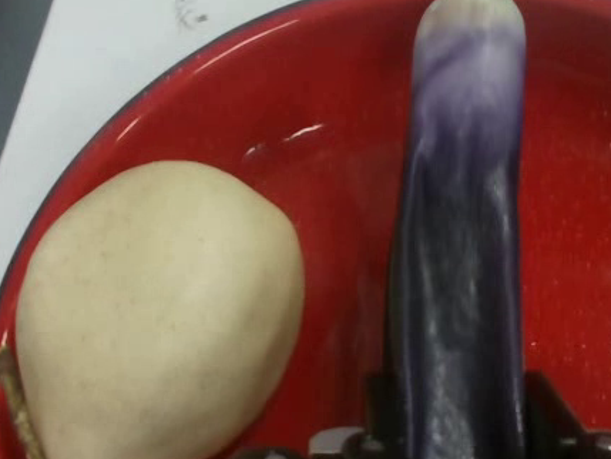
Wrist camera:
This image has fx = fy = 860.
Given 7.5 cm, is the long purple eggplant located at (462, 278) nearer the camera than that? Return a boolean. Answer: false
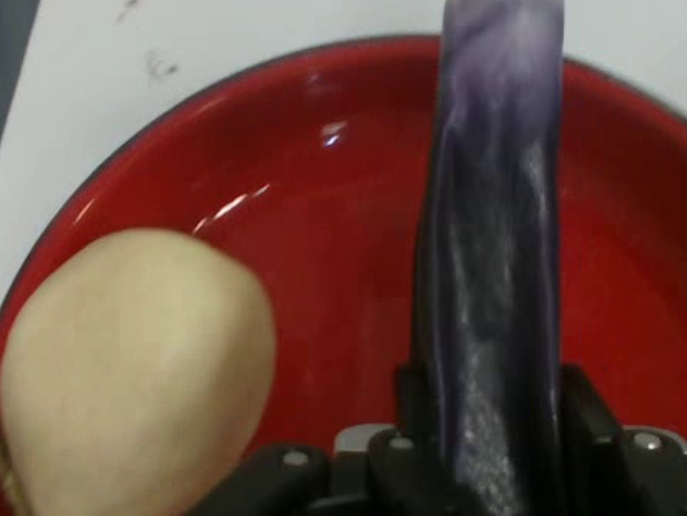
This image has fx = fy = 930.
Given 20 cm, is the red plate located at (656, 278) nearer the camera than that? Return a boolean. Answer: false
